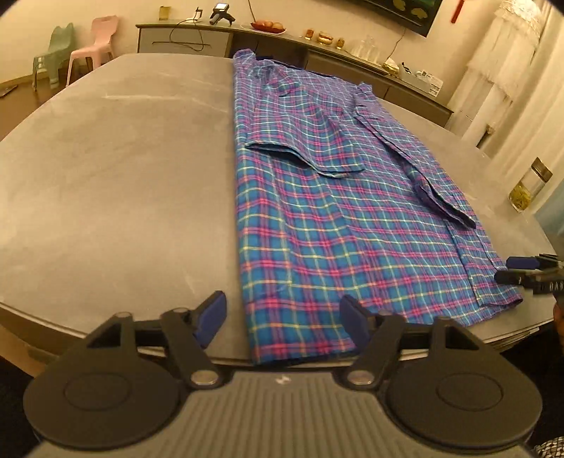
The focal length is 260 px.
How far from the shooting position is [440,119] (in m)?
1.590

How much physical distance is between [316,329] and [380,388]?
101mm

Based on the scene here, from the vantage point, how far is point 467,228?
1.031 feet

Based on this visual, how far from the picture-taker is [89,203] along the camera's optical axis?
0.186 meters

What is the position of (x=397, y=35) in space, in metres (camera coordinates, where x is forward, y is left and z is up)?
(1.395, -0.881, 1.587)

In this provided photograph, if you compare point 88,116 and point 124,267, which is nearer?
point 124,267

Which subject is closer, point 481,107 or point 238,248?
point 238,248

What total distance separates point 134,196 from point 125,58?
571mm

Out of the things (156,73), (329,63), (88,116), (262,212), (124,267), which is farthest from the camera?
(329,63)

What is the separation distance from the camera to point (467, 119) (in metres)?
1.590

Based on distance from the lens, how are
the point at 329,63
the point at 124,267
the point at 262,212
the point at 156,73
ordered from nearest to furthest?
the point at 124,267
the point at 262,212
the point at 156,73
the point at 329,63

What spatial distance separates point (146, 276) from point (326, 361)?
131 mm

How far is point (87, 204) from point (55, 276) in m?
0.073

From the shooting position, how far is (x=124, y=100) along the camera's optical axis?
1.026 ft

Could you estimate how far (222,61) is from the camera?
52.3cm

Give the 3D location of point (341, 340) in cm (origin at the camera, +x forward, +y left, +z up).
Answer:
(16.1, -3.9, -6.1)

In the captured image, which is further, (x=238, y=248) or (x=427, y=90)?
(x=427, y=90)

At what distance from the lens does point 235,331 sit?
6.27 inches

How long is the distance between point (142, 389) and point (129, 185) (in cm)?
21.1

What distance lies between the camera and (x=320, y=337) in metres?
0.156

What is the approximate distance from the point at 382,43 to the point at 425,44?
0.387m

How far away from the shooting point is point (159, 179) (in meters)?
0.226

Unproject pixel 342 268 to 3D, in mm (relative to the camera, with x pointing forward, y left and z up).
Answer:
(210, -49, -18)
